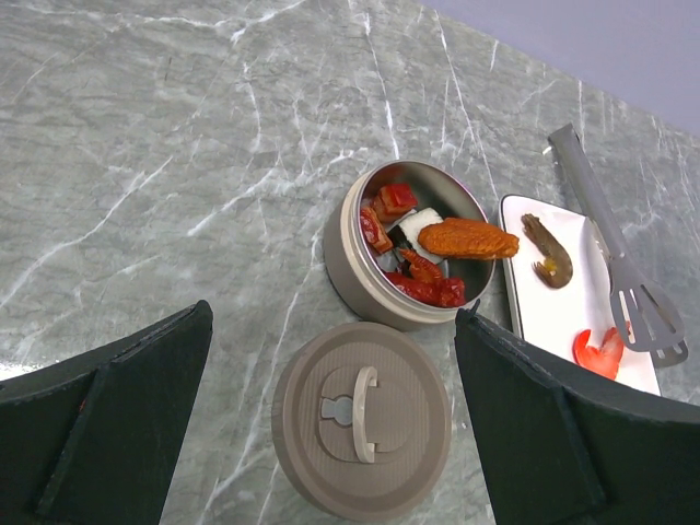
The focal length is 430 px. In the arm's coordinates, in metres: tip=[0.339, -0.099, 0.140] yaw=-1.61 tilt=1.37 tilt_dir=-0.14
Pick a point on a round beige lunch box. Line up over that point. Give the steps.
Round beige lunch box: pixel (358, 279)
Spot straight below the gripper: (243, 380)
Error right in the picture ≈ 0.053 m
Error up in the picture ≈ 0.059 m
Picture right, in the arm's axes = (cos(yaw), sin(yaw)) = (cos(-1.61), sin(-1.61)) = (-0.039, -0.999)
Picture up, in the arm's axes = (-sin(yaw), cos(yaw)) = (0.999, -0.039)
Move = error right × picture right + error up × picture up = 0.053 × (-0.039, -0.999) + 0.059 × (0.999, -0.039) = (0.057, -0.055) m
Target = tip + move = (0.339, -0.099) + (0.057, -0.055) = (0.396, -0.154) m
Length of the move = √(0.057² + (-0.055)²) = 0.079 m
Already lined up (within 0.02 m)? 0.079 ≥ 0.02, so no
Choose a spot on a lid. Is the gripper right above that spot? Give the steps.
Lid: pixel (363, 426)
Spot straight below the gripper: (243, 380)
Error right in the picture ≈ 0.061 m
Error up in the picture ≈ -0.025 m
Picture right, in the arm's axes = (cos(yaw), sin(yaw)) = (cos(-1.61), sin(-1.61)) = (-0.039, -0.999)
Picture up, in the arm's axes = (-sin(yaw), cos(yaw)) = (0.999, -0.039)
Move = error right × picture right + error up × picture up = 0.061 × (-0.039, -0.999) + (-0.025) × (0.999, -0.039) = (-0.027, -0.060) m
Target = tip + move = (0.339, -0.099) + (-0.027, -0.060) = (0.312, -0.159) m
Length of the move = √((-0.027)² + (-0.060)²) = 0.066 m
Lined up (within 0.02 m)? 0.066 ≥ 0.02, so no
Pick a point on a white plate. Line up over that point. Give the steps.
White plate: pixel (548, 316)
Spot straight below the gripper: (243, 380)
Error right in the picture ≈ 0.251 m
Error up in the picture ≈ 0.077 m
Picture right, in the arm's axes = (cos(yaw), sin(yaw)) = (cos(-1.61), sin(-1.61)) = (-0.039, -0.999)
Picture up, in the arm's axes = (-sin(yaw), cos(yaw)) = (0.999, -0.039)
Move = error right × picture right + error up × picture up = 0.251 × (-0.039, -0.999) + 0.077 × (0.999, -0.039) = (0.067, -0.254) m
Target = tip + move = (0.339, -0.099) + (0.067, -0.254) = (0.406, -0.353) m
Length of the move = √(0.067² + (-0.254)²) = 0.263 m
Already lined up (within 0.02 m)? 0.263 ≥ 0.02, so no
